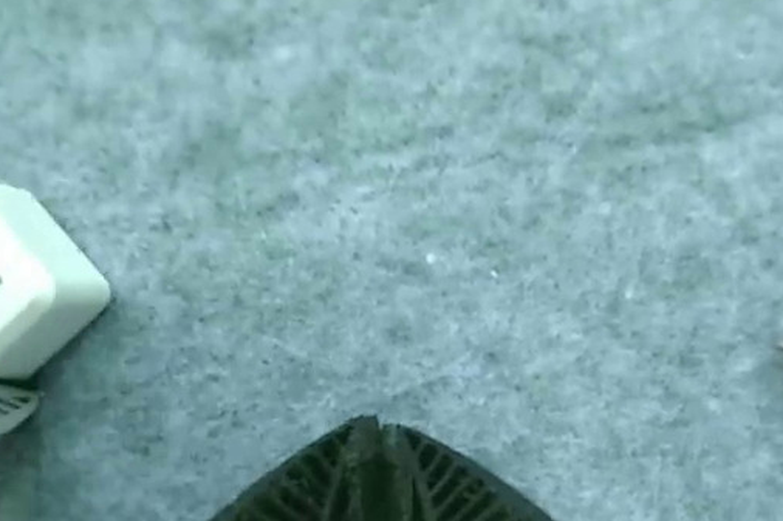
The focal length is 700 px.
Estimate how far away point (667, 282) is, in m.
0.129
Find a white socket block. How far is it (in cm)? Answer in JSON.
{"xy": [16, 291], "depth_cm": 11.8}
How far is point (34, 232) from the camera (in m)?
0.125
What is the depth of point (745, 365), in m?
0.128
